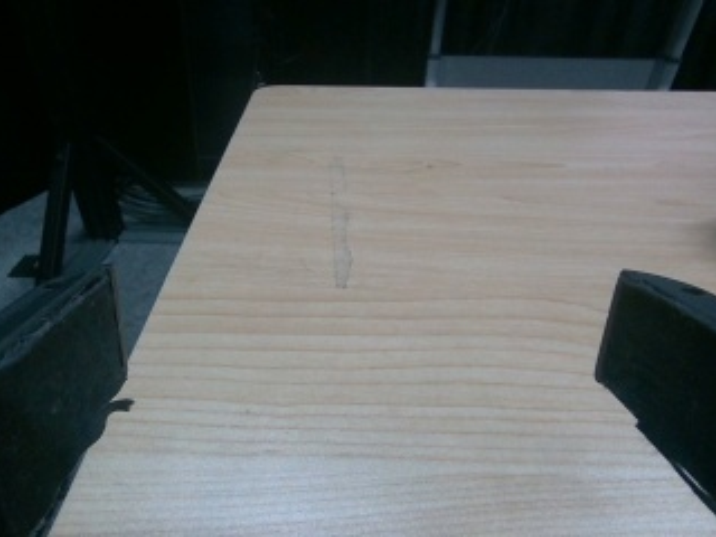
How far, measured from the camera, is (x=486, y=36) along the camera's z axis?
1.15 m

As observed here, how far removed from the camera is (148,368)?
17.3cm

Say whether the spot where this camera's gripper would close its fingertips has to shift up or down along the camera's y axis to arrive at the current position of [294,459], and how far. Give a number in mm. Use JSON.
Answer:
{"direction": "down", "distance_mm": 51}

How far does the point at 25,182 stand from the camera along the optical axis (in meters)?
1.08

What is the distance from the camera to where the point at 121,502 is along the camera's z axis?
0.13m

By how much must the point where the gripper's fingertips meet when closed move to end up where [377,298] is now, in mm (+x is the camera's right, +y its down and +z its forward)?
(8, 6, 101)

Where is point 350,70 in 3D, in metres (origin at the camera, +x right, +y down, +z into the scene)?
(-0.021, -0.477, 1.169)

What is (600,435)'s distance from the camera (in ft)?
0.53

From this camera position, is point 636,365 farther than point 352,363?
No

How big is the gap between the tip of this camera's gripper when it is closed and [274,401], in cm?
6.9

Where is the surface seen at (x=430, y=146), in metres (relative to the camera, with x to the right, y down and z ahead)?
(0.055, -0.093, 0.377)

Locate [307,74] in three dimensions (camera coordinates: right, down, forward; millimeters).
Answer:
(-123, -467, 1163)

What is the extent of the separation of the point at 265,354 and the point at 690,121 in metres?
0.46

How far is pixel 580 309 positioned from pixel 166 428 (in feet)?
0.56

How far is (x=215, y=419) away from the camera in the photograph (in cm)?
15.7

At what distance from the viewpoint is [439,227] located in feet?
0.89

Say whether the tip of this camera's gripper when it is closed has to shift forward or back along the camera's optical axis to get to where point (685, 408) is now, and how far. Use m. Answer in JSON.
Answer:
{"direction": "back", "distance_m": 0.036}

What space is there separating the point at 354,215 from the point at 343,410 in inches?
5.46

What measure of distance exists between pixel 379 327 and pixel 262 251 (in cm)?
7.8

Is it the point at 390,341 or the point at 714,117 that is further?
the point at 714,117

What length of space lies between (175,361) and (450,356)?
10.4 cm

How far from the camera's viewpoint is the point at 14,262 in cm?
94.0

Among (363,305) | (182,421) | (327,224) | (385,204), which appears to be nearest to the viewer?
(182,421)

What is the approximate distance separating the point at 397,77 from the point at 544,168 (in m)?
0.93

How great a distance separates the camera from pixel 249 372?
0.17 m

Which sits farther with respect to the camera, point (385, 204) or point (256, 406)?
point (385, 204)

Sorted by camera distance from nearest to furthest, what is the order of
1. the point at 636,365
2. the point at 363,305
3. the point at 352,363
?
the point at 636,365, the point at 352,363, the point at 363,305
